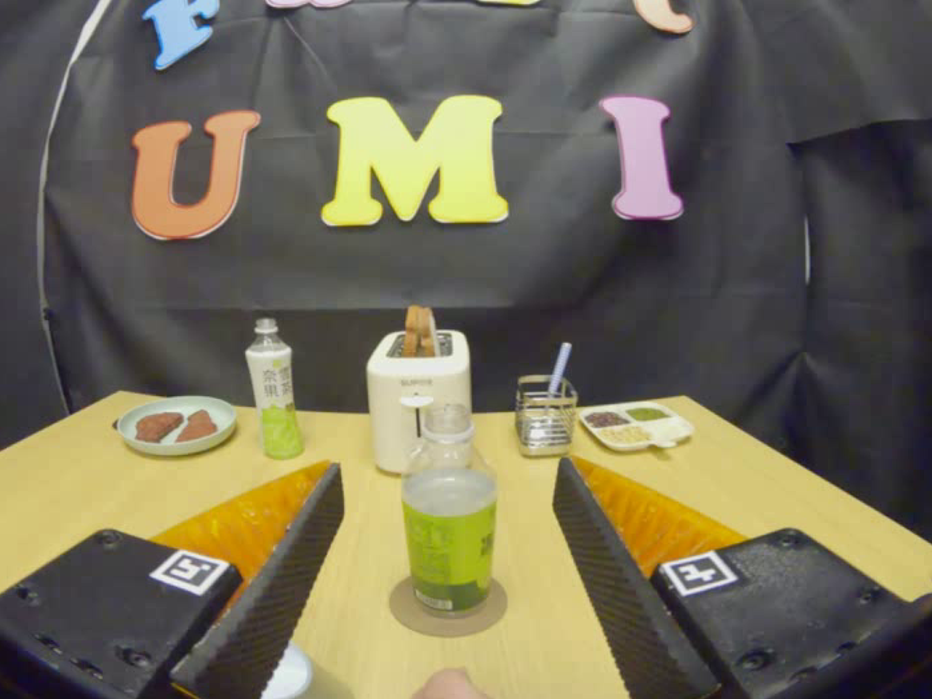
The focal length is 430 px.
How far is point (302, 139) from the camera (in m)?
0.738
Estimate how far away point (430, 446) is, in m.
0.248
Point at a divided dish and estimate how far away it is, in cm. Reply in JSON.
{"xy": [635, 426], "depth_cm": 59.5}
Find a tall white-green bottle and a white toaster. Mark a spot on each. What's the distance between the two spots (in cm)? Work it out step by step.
Tall white-green bottle: pixel (272, 387), depth ≈ 50.9 cm
White toaster: pixel (418, 394), depth ≈ 47.9 cm
Difference in the image plane ≈ 19.3 cm
Depth difference = 50.9 − 47.9 = 3.0 cm
Total distance = √(difference in the image plane² + depth difference²) = √(19.3² + 3.0²) = 19.5 cm
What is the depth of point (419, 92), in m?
0.749
